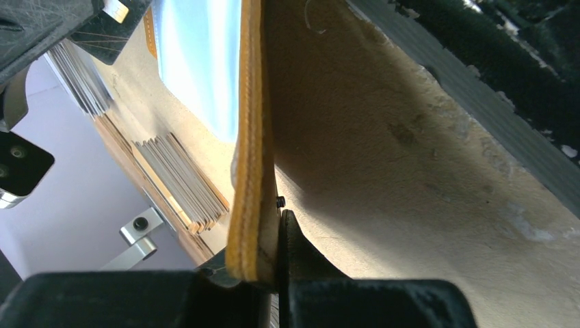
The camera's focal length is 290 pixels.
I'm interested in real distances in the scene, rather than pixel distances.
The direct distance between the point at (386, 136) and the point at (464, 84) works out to three centimetres.
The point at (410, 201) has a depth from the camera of ten centimetres.
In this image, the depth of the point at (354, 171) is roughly eleven centimetres.
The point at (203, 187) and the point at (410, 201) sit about nineteen centimetres from each other.
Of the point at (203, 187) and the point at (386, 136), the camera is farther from the point at (203, 187).
